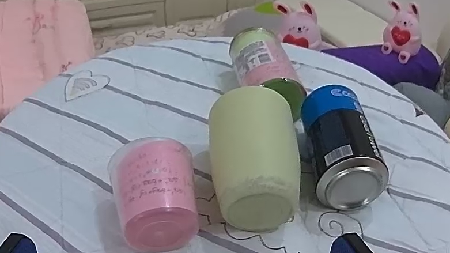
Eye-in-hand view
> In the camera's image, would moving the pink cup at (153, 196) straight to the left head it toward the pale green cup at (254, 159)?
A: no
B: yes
A
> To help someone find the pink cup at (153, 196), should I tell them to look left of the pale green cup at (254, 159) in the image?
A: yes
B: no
A
